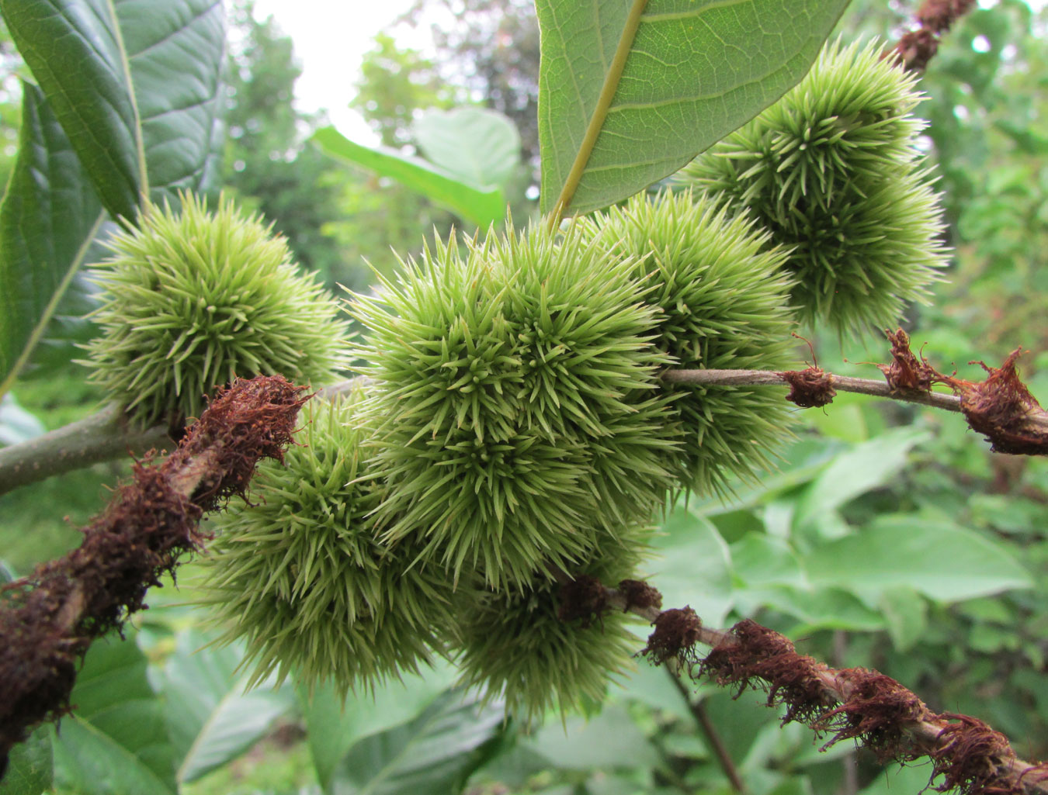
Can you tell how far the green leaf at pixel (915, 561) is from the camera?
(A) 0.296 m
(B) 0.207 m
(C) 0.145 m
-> (A) 0.296 m
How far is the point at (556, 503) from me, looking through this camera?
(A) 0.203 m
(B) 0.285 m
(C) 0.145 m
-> (C) 0.145 m
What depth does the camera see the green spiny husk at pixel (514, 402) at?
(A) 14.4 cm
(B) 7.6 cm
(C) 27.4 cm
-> (A) 14.4 cm
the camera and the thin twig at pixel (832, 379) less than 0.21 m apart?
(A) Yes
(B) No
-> (A) Yes
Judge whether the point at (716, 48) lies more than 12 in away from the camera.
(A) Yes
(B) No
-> (B) No
